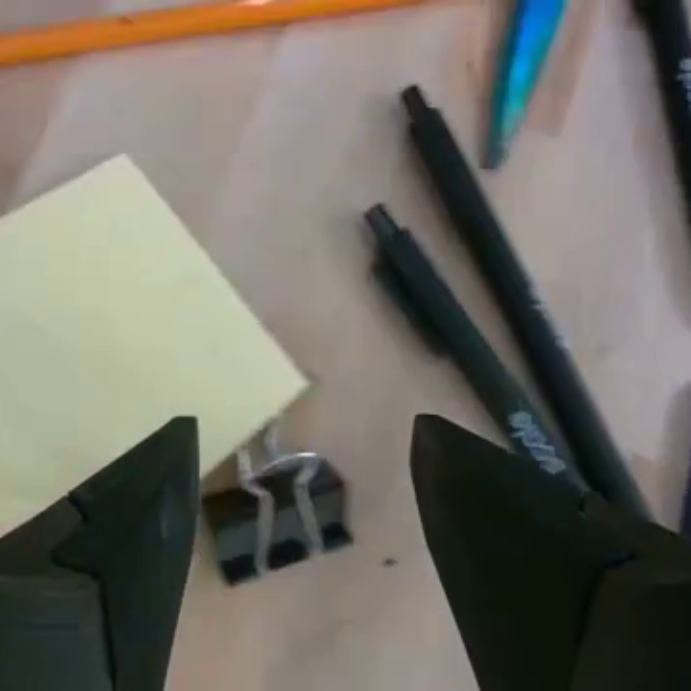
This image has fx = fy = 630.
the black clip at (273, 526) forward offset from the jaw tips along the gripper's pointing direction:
2 cm.
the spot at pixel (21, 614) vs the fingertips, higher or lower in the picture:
Lower.
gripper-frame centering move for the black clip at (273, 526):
1 cm left, then 3 cm down.
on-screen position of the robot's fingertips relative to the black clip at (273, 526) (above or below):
Above.
